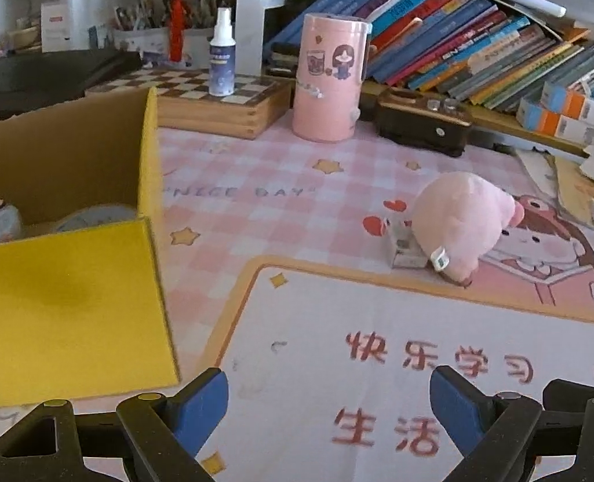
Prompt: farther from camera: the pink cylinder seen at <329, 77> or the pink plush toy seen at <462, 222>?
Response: the pink cylinder

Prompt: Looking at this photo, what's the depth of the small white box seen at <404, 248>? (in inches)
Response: approximately 14.2 in

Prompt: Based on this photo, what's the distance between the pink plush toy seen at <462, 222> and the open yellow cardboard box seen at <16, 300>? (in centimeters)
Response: approximately 29.2 cm

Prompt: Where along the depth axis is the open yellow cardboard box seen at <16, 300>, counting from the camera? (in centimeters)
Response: approximately 17.4 cm

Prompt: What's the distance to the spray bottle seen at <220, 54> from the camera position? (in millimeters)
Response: approximately 510 mm

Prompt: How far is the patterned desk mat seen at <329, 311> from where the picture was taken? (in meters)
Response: approximately 0.307 m

